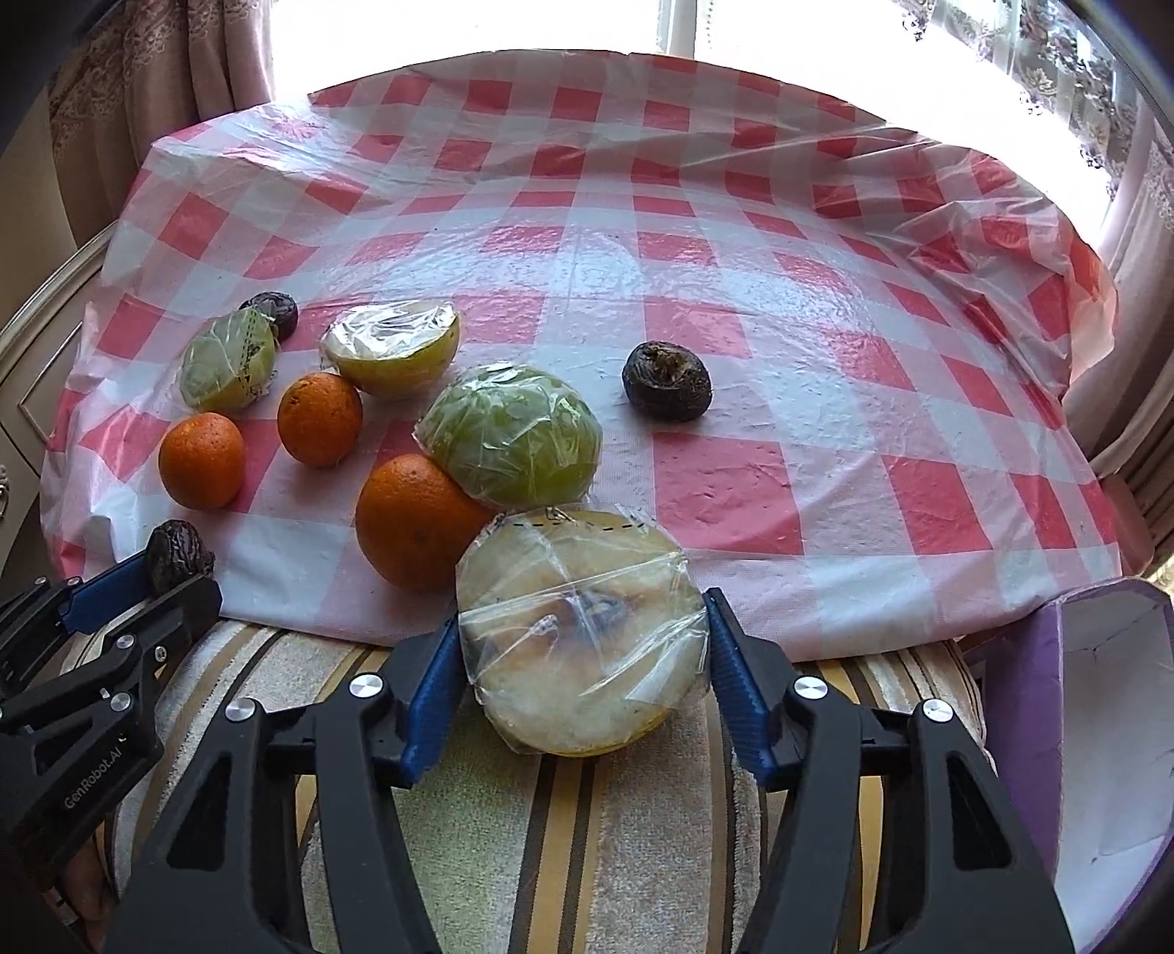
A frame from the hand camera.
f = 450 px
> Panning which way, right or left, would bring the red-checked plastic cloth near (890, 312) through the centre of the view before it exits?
right
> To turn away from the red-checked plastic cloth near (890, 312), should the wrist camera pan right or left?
left
